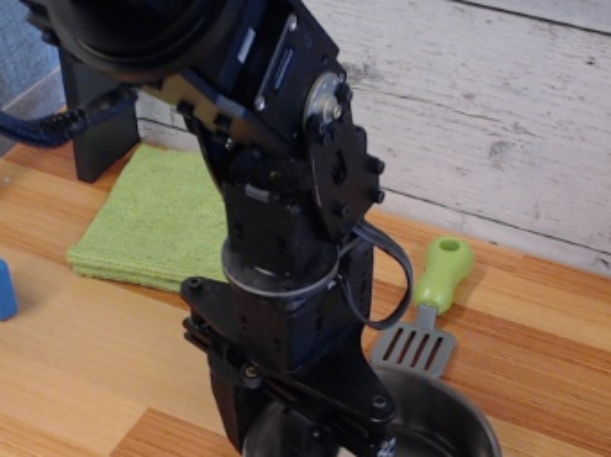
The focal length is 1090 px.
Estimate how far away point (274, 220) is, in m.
0.34
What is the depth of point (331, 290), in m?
0.38
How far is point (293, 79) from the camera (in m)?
0.29
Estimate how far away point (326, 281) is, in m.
0.36
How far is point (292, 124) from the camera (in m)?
0.30
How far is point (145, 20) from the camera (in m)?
0.23
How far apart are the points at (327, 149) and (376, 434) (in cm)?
11.5
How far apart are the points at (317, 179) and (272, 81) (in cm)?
4.7
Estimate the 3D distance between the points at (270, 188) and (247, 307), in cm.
5.7
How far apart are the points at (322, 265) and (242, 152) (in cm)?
4.5
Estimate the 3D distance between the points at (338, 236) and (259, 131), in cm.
6.4
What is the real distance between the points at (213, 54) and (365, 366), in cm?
15.7
